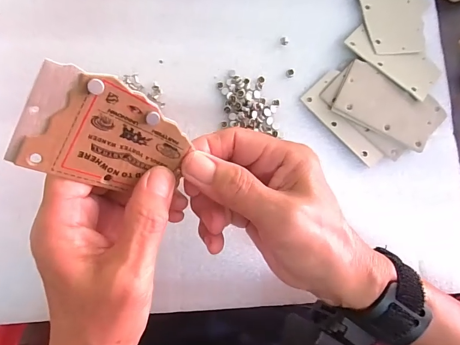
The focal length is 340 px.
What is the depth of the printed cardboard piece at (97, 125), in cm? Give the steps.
Opposite edges: (23, 108), (186, 154)
Physical size ≈ 8.4 cm
Apparent size = √((186 − 23)² + (154 − 108)²) = 169 px
Distance = focal length × physical size ÷ apparent size = 340 × 8.4 ÷ 169 = 16.9 cm
